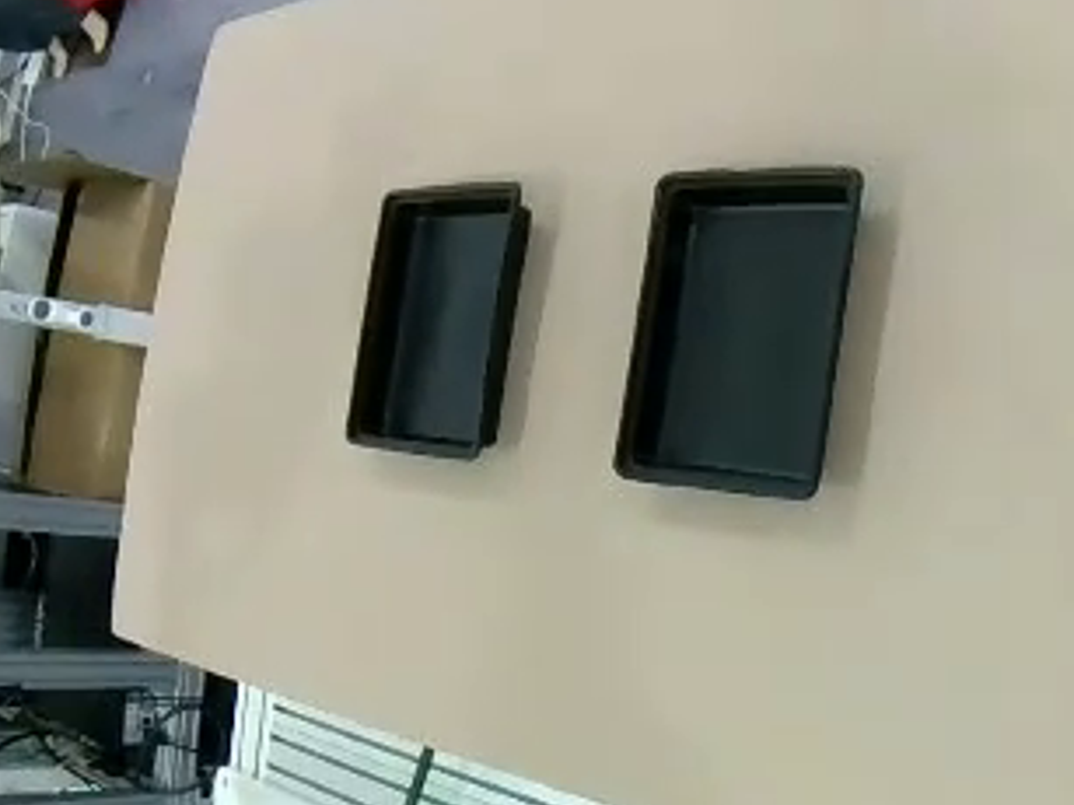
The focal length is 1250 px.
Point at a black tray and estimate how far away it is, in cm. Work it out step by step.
Position in the image: (453, 246)
Endpoints: (418, 454), (458, 187)
Apparent span = sqrt((458 - 418)**2 + (454 - 187)**2) = 270 px
Real span ~ 19.2 cm
Distance = focal length * real span / apparent span = 1250 * 19.2 / 270 = 88.9 cm
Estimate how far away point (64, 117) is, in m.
2.871
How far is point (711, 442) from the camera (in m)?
0.752
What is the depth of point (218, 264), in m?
1.032
